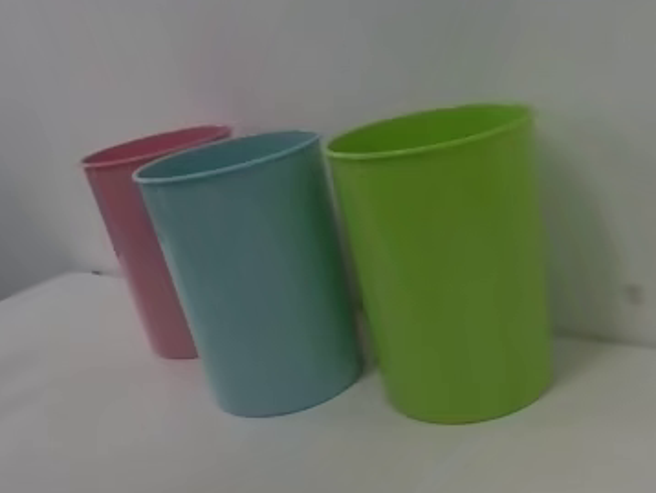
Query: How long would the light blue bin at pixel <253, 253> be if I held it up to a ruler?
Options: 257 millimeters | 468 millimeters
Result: 257 millimeters
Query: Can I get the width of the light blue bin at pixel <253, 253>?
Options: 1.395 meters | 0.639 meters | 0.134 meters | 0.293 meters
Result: 0.134 meters
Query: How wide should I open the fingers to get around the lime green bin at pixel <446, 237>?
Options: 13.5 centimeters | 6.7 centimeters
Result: 13.5 centimeters
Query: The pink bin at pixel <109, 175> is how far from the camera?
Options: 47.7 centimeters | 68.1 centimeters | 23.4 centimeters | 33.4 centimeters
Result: 68.1 centimeters
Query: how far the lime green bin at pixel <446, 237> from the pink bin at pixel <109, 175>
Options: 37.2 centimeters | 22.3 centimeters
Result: 37.2 centimeters
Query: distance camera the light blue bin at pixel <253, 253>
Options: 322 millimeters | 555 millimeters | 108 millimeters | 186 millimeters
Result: 555 millimeters
